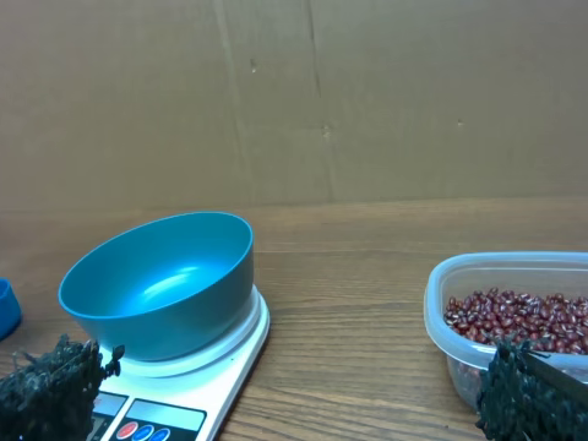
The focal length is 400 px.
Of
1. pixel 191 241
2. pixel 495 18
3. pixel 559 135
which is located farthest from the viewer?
pixel 559 135

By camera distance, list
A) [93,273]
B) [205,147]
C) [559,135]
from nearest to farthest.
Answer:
[93,273], [559,135], [205,147]

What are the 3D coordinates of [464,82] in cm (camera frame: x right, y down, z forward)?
(23.1, -18.6, 53.1)

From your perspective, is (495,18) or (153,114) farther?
(153,114)

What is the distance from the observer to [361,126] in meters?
0.596

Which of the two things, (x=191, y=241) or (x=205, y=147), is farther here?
(x=205, y=147)

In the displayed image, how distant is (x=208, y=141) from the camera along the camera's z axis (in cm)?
67.9

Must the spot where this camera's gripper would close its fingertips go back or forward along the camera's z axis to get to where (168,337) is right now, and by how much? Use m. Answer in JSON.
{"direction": "forward", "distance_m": 0.204}

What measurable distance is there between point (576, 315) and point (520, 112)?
340 millimetres

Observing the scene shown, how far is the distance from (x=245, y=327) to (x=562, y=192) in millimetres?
488

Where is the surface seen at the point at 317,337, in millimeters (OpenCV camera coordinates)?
(23, 111, 376)

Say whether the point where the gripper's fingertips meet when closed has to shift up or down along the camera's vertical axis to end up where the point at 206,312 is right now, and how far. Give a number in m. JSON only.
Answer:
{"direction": "down", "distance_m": 0.036}

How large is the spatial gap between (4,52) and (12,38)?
0.121 ft

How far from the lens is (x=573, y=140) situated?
0.523 m

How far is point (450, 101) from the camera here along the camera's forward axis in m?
0.546

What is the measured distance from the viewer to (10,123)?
30.93 inches

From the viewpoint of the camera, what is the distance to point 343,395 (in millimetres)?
313

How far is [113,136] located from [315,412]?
627 mm

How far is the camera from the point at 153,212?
757 mm

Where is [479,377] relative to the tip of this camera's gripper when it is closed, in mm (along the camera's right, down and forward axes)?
(117, 66, 156)

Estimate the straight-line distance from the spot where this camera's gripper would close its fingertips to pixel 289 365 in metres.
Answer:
0.271

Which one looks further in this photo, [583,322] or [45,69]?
[45,69]

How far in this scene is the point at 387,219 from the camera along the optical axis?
0.574 m

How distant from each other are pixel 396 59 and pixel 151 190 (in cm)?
49.4

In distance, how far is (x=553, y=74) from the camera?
0.498 metres

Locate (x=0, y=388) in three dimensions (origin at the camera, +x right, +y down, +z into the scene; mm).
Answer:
(-49, 28, 67)

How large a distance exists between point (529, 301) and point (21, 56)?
865 millimetres
